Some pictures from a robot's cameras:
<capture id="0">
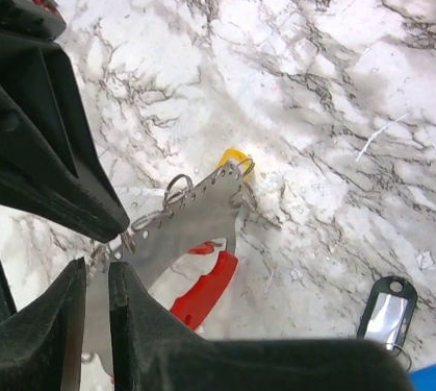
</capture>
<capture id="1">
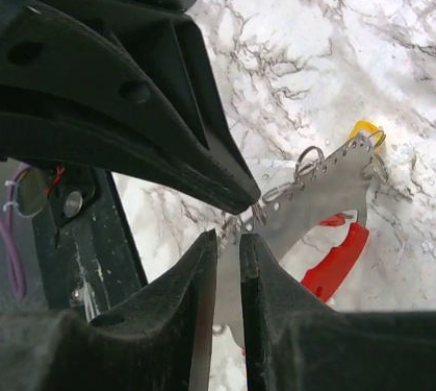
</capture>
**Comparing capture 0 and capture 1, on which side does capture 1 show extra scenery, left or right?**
Left.

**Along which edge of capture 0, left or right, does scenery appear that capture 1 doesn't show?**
Right.

